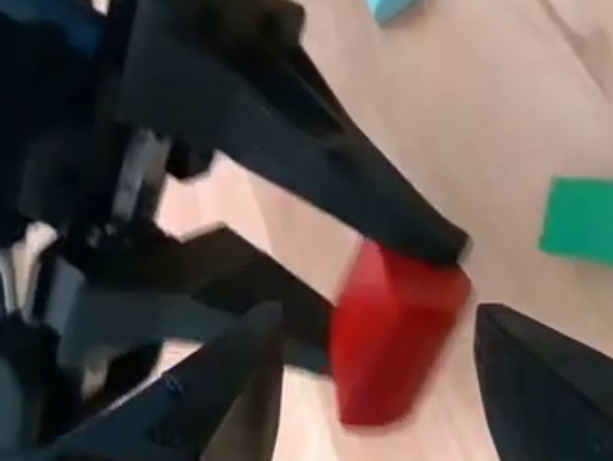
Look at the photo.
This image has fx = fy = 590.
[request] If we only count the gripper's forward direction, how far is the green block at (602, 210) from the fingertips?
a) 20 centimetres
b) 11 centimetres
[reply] b
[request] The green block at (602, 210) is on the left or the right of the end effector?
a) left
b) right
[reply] b
